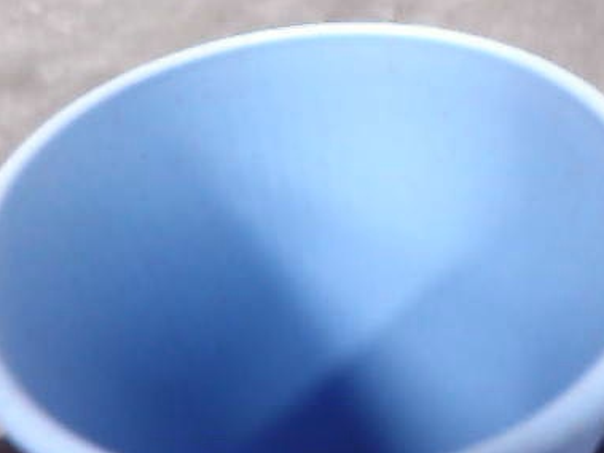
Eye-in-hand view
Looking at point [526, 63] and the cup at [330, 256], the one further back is the cup at [330, 256].
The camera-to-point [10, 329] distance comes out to 3.1 inches.
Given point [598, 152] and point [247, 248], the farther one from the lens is point [247, 248].
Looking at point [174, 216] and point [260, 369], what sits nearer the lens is point [174, 216].
